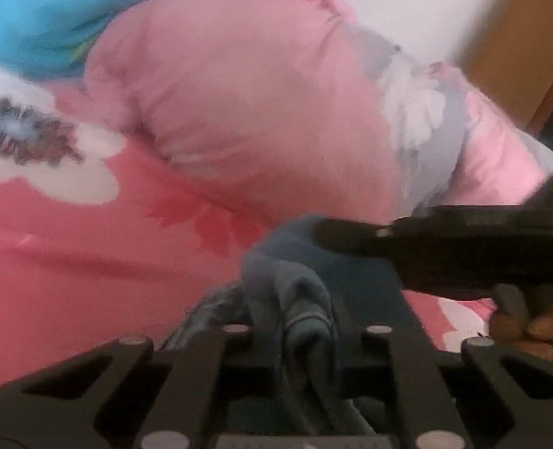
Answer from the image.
**Length of the straight line joining the surface at (525, 54) and the surface at (327, 151)? Round it.**
~2.30 m

**What distance separates the surface at (525, 54) from the camera? Round it.**
~2.17 m

**depth of the surface at (77, 418)
Round it.**
~0.07 m

**Let me know whether the surface at (201, 102) is farther from the camera than 0.17 m. Write 1 for yes and 0 for no.**
1

**Based on this photo, what's the distance between the surface at (111, 337) and the surface at (77, 418)? Round it.**
~0.19 m

